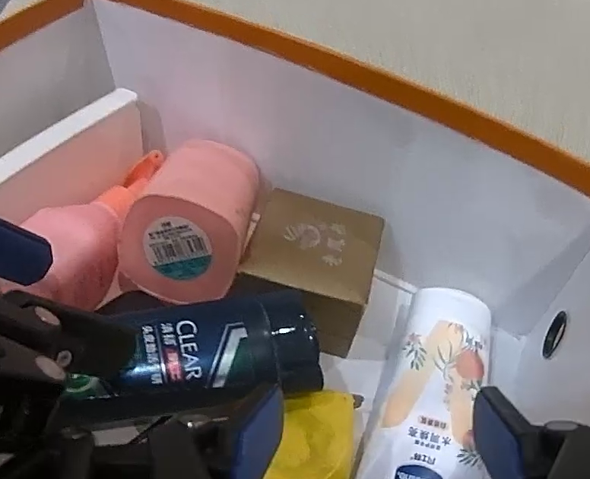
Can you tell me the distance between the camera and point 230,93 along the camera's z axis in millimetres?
265

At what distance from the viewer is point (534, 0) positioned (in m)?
0.337

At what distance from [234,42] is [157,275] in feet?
0.356

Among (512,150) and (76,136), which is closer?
(512,150)

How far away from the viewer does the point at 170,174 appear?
244 mm

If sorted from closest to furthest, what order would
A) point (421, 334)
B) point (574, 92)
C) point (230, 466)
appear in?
point (230, 466) → point (421, 334) → point (574, 92)

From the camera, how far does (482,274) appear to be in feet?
0.867

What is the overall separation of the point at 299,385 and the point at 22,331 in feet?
0.397

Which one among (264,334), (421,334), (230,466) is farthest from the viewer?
(421,334)

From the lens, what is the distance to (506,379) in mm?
254

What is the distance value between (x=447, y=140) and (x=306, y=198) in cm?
7.3

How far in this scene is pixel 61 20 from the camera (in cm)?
25.8

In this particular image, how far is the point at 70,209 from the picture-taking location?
252mm

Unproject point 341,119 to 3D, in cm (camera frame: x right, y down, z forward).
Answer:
(2.0, -5.3, 24.8)

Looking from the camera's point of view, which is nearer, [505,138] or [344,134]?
[505,138]

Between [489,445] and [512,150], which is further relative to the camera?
[512,150]

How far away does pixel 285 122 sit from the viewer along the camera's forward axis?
262 millimetres

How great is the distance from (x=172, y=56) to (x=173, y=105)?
2.7cm

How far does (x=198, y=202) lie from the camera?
0.227 m

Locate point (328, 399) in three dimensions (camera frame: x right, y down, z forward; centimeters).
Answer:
(1.3, 6.4, 22.4)

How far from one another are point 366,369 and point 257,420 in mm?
156

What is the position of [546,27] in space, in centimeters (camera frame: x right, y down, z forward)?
(15.7, -14.0, 32.6)
